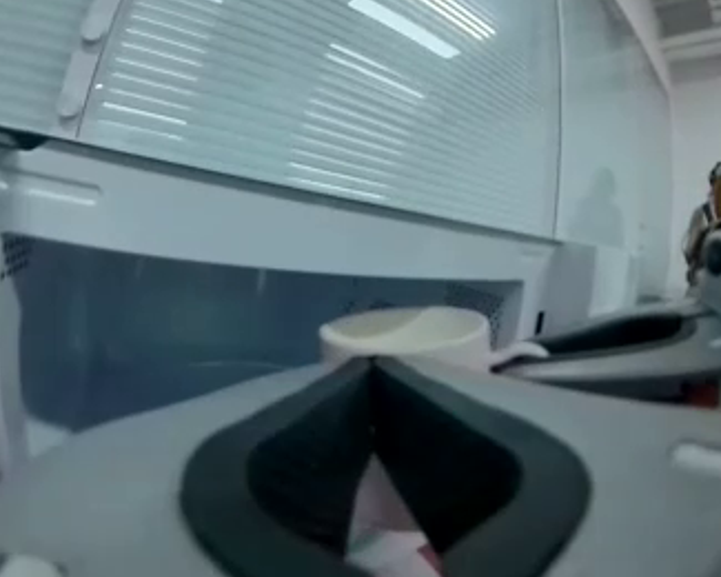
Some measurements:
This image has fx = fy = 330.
**Question:** Looking at this photo, what's the depth of the spot at pixel (x=646, y=218)?
**Answer:** 172.6 centimetres

**Question:** depth check: the spot at pixel (x=504, y=198) vs the spot at pixel (x=169, y=69), which is farther
**Answer:** the spot at pixel (x=504, y=198)

**Question:** Which is nearer to the camera, would you say: the spot at pixel (x=604, y=89) or the spot at pixel (x=276, y=149)?
**Answer:** the spot at pixel (x=276, y=149)

